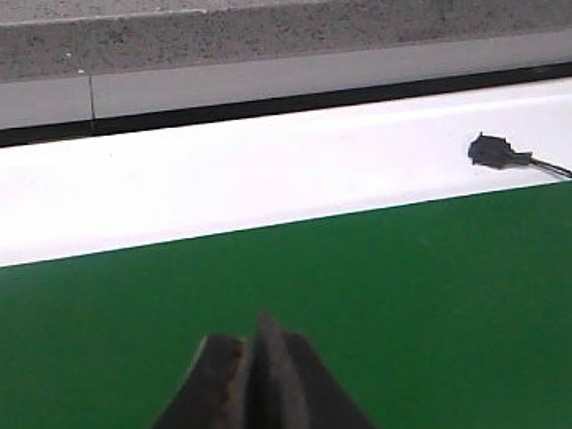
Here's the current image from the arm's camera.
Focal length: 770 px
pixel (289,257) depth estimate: 381mm
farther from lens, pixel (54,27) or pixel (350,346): pixel (54,27)
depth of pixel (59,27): 467mm
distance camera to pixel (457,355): 349mm
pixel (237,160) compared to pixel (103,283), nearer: pixel (103,283)
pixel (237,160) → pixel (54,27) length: 148mm
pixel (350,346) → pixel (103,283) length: 118mm
